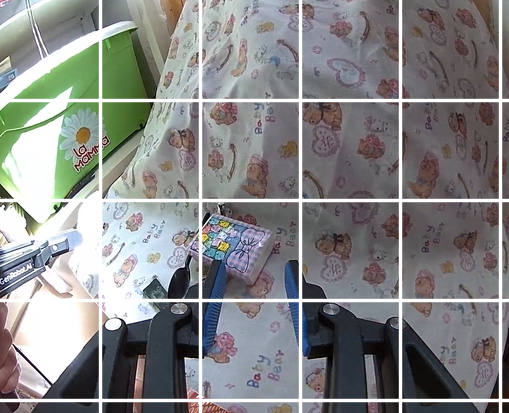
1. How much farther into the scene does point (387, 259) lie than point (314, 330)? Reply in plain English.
Approximately 123 millimetres.
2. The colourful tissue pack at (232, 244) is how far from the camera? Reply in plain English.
206 millimetres.
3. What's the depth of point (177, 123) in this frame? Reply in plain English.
The depth is 244 millimetres.
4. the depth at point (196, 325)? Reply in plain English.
Point (196, 325) sits about 70 millimetres away.
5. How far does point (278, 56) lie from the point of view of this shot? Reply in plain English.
Around 164 millimetres.
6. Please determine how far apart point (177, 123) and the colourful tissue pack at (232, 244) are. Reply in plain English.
158 millimetres or so.
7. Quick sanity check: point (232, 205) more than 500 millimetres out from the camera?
no
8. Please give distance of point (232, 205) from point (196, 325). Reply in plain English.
Around 191 millimetres, point to point.
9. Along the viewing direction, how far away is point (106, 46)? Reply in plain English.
Its depth is about 295 millimetres.
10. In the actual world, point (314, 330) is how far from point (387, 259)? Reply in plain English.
That's roughly 166 millimetres.
